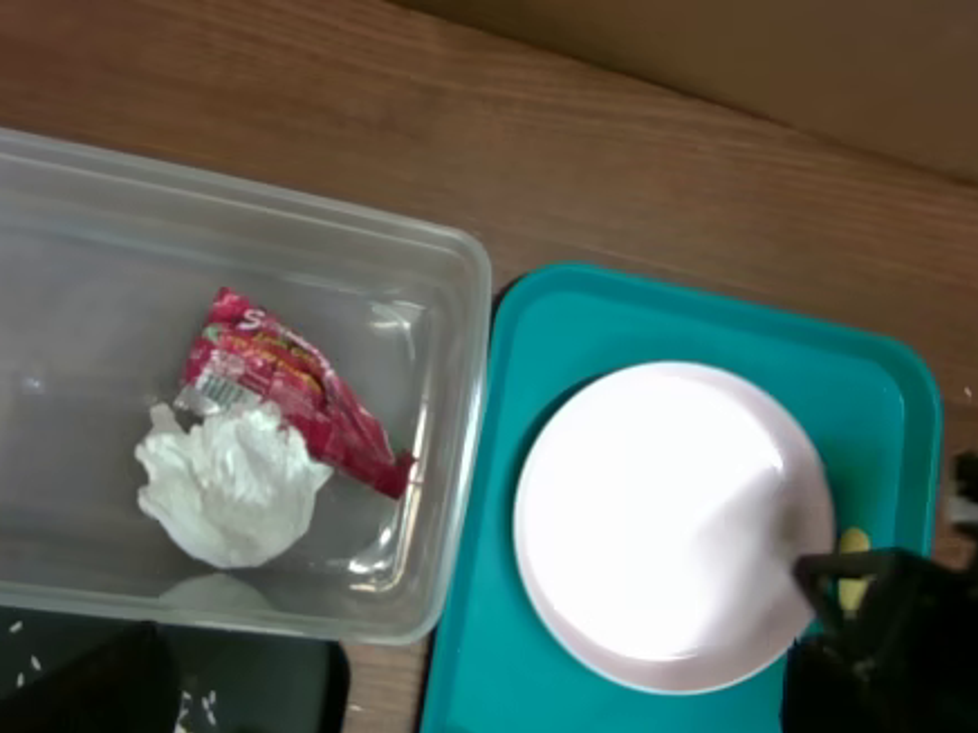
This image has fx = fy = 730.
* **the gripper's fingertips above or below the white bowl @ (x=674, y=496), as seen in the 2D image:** below
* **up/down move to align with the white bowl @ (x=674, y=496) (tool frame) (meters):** 0.173 down
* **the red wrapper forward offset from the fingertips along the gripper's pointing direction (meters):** 0.288
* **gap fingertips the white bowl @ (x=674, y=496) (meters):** 0.368
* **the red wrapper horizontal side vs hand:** left
